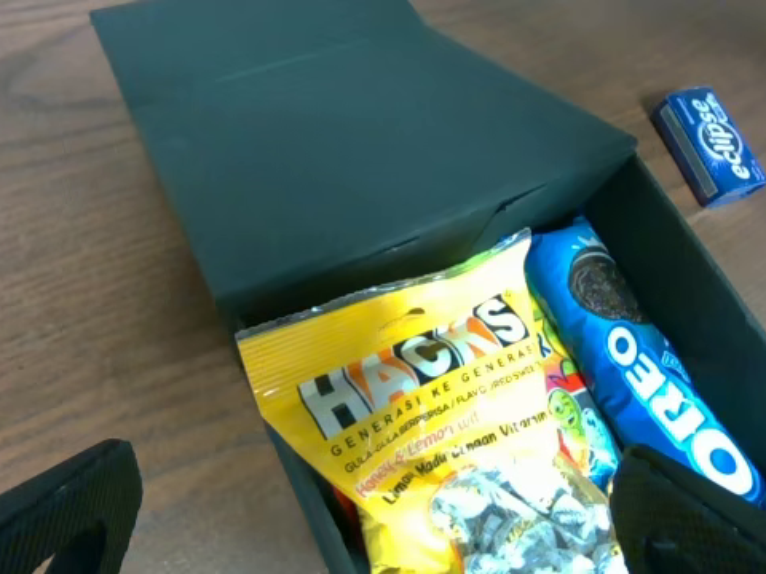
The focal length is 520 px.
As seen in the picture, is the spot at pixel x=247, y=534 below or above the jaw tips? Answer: below
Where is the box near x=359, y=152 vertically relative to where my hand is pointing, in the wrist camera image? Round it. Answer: 2 cm up
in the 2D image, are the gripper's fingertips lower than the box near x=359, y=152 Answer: yes
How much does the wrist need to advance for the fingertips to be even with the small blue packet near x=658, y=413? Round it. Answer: roughly 11 cm
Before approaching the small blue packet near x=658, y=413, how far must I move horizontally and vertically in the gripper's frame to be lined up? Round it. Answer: 13 cm to the right, then 8 cm down
